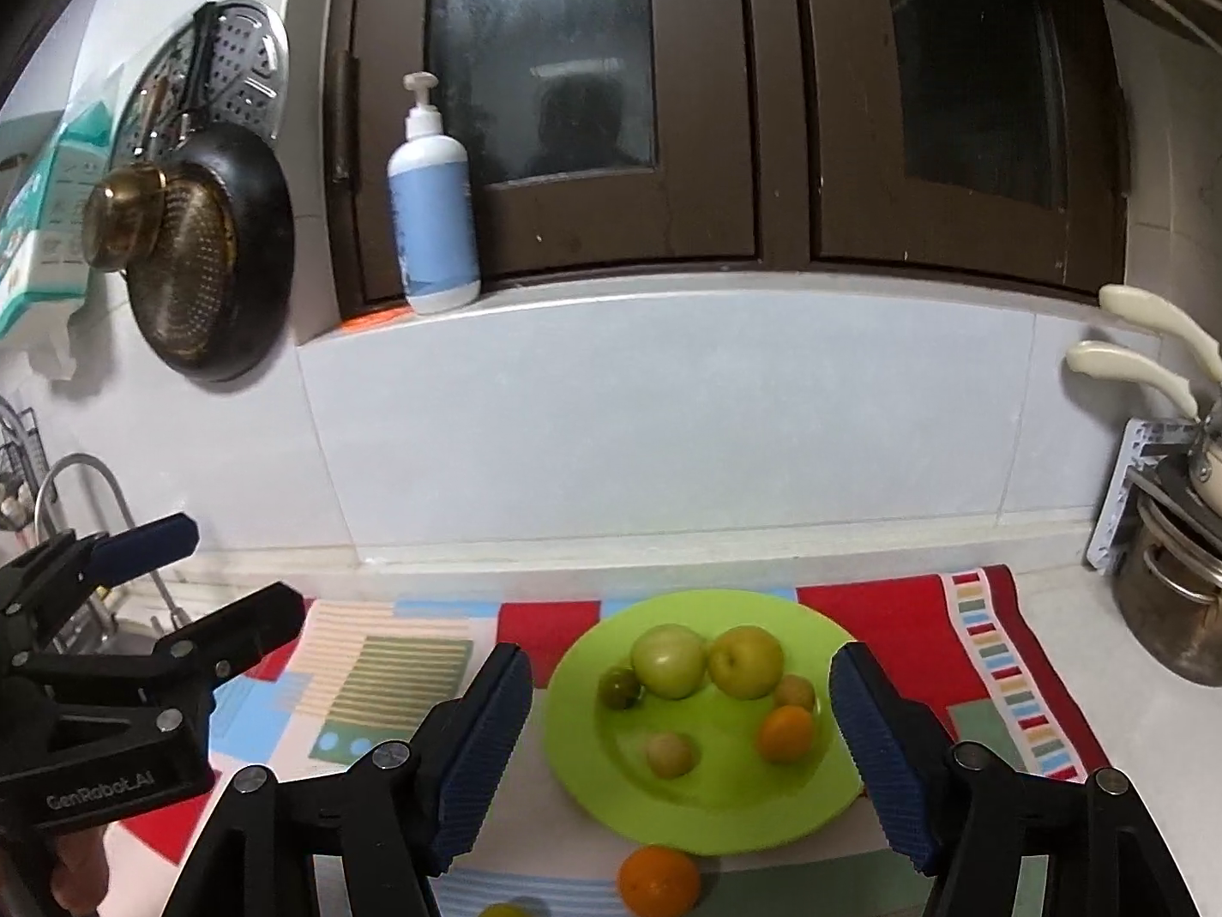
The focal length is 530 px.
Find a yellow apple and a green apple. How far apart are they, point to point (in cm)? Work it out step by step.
Yellow apple: pixel (746, 660), depth ≈ 31.3 cm
Green apple: pixel (667, 660), depth ≈ 31.9 cm
Offset across the image ≈ 4.8 cm
Depth offset = 31.9 − 31.3 = 0.6 cm
Distance = √(offset across the image² + depth offset²) = √(4.8² + 0.6²) = 4.8 cm
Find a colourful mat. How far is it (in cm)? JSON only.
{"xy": [1001, 686], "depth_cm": 31.7}
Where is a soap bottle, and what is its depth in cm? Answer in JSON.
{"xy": [435, 206], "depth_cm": 29.3}
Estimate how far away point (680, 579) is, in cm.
41.6
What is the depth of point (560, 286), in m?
0.365
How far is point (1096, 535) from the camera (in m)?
0.397
